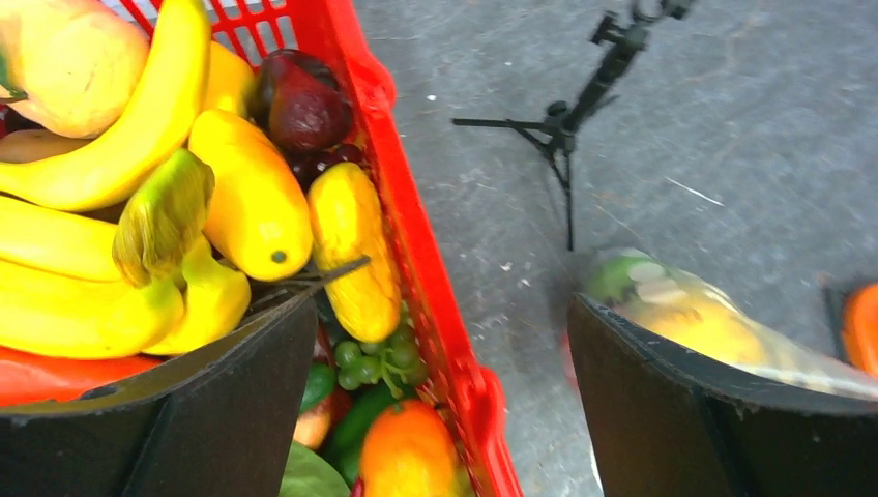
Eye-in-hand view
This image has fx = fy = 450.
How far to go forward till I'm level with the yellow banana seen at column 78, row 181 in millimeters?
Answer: 95
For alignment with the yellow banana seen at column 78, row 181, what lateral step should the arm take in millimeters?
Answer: 189 to the left
